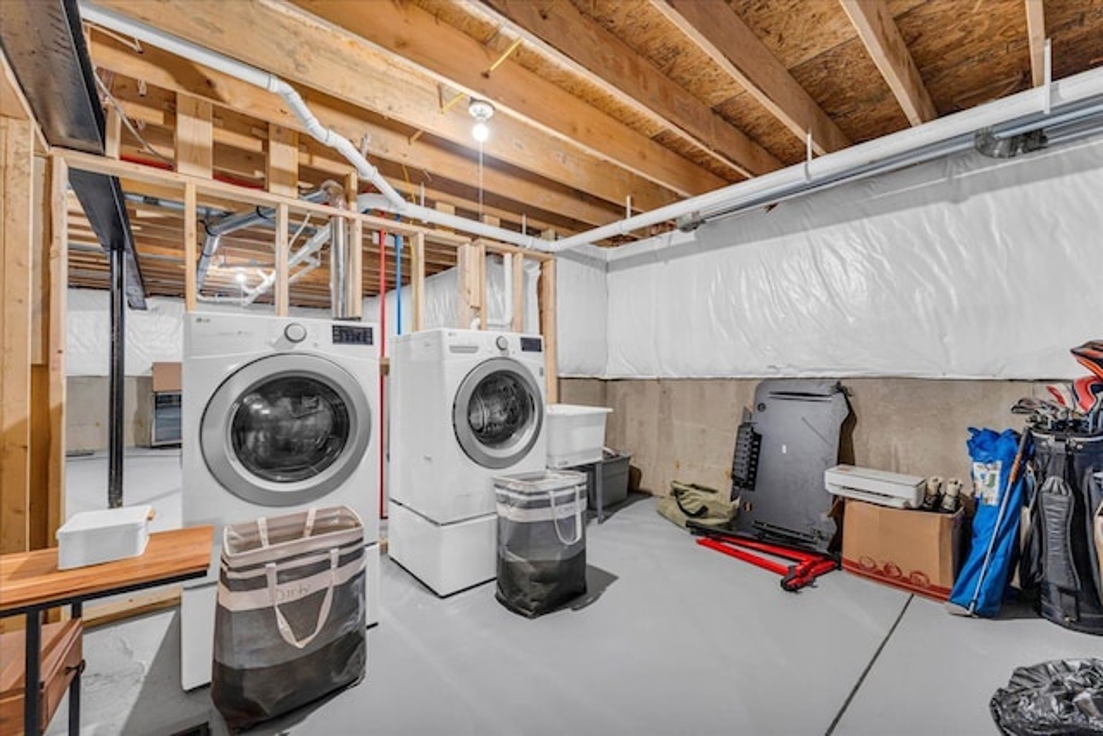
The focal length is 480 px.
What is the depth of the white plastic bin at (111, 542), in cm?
126.6
